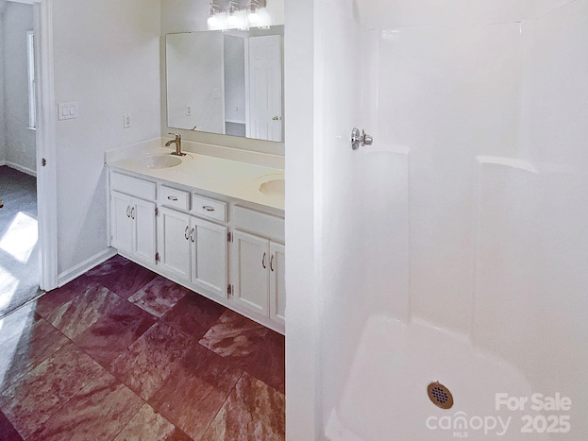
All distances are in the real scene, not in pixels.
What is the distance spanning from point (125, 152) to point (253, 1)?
1.38m

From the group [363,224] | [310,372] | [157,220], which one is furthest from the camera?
[157,220]

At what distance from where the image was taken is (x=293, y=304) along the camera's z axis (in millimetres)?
1243

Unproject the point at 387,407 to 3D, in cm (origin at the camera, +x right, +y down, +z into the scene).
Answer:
(35, 70, 151)

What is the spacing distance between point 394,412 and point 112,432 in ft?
3.55

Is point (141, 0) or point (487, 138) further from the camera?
point (141, 0)

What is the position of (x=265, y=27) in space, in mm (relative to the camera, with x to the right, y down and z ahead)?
(-170, -1152, 2405)

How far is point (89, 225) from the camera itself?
278 cm

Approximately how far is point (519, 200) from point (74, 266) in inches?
106

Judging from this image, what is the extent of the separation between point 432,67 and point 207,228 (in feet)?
4.52

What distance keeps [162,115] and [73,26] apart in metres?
0.84

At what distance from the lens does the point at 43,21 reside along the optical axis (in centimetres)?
229

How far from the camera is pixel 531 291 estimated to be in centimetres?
156

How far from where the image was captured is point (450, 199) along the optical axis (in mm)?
1792

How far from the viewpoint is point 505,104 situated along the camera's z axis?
63.1 inches

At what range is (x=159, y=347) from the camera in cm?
204

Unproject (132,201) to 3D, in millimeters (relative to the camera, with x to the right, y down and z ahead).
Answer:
(-1065, -124, 2640)

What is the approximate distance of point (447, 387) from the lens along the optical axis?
161 cm

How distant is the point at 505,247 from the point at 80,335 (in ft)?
6.98

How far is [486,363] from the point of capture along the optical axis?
171 centimetres

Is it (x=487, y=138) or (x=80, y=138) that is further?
(x=80, y=138)

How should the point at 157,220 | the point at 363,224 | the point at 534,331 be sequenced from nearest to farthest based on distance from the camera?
the point at 534,331, the point at 363,224, the point at 157,220

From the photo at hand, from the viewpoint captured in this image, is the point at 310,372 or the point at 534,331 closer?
the point at 310,372
